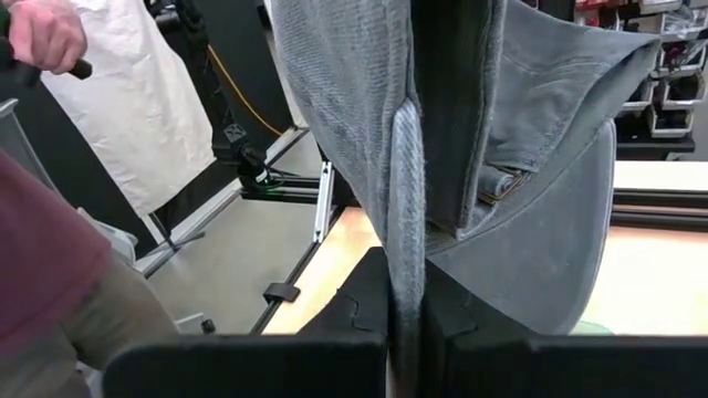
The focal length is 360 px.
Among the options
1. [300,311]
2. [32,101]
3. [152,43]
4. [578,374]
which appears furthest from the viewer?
[152,43]

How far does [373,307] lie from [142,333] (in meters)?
0.929

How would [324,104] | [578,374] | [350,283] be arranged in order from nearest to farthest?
[578,374]
[350,283]
[324,104]

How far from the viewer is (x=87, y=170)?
1845 mm

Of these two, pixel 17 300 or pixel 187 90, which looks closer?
pixel 17 300

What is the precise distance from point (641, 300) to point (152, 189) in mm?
2319

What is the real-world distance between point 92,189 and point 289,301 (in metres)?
1.835

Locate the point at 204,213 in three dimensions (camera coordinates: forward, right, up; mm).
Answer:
(2450, -1036, -84)

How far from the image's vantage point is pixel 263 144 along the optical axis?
10.026 ft

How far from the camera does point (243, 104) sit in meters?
2.818

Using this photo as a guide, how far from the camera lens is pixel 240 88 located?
9.089ft

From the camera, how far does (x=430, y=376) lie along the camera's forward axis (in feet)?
0.230

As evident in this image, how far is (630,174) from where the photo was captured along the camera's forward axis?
606mm

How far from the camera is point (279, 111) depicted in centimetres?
322.1

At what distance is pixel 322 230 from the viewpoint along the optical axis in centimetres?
67.8

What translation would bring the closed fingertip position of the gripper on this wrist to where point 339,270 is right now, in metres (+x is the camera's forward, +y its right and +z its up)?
(0.489, -0.037, -0.096)

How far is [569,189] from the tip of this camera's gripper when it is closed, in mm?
112

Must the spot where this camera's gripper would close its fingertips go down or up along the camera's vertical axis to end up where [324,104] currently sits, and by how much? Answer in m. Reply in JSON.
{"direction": "up", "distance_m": 0.046}

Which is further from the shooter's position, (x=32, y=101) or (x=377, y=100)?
(x=32, y=101)

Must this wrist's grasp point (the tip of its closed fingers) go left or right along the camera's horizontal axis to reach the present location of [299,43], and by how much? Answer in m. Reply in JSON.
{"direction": "left", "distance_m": 0.026}

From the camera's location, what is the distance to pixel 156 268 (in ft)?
7.137

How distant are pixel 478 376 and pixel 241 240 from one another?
2.311m

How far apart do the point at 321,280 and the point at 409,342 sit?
52.4 cm

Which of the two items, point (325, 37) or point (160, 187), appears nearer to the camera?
point (325, 37)

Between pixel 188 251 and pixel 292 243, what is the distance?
719mm

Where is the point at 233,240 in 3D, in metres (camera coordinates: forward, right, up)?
(2.251, -0.762, -0.245)

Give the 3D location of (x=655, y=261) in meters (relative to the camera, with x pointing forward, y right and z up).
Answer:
(0.469, 0.398, -0.079)
